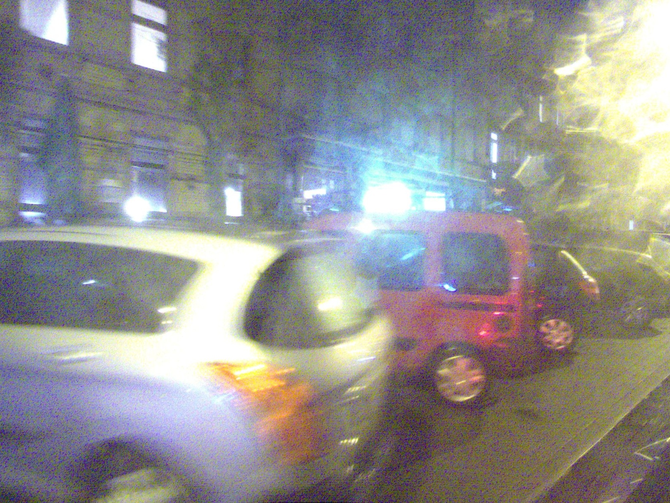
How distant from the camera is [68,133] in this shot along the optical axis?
7716 millimetres

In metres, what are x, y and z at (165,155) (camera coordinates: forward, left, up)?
(11.25, 4.70, 2.55)

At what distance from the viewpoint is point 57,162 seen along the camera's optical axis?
299 inches

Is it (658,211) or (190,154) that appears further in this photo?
(658,211)

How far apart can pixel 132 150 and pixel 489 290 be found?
1048cm

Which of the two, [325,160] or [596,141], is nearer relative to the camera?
[325,160]

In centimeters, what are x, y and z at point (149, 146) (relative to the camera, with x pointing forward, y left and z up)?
(985, 450, 244)

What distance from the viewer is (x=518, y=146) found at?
25.6m

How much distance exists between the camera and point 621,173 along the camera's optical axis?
38733 millimetres

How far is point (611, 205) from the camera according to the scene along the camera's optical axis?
34313 millimetres

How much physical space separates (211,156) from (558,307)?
702 centimetres

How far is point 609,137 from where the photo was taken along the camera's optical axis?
3631 centimetres

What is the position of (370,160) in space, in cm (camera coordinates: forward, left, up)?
(1653, -140, 347)

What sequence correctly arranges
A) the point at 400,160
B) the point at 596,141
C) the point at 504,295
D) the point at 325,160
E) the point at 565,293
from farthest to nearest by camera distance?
the point at 596,141 → the point at 400,160 → the point at 325,160 → the point at 565,293 → the point at 504,295

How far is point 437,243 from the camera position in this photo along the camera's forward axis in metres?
3.95

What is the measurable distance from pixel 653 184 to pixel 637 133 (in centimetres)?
952

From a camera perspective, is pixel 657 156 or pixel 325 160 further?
pixel 657 156

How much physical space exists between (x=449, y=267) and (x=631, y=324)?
19.6 ft

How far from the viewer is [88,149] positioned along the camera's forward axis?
981 cm

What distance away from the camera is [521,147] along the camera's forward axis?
2554 cm

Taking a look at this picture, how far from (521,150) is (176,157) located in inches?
842

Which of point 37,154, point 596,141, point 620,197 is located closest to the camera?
point 37,154

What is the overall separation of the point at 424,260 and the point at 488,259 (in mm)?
563
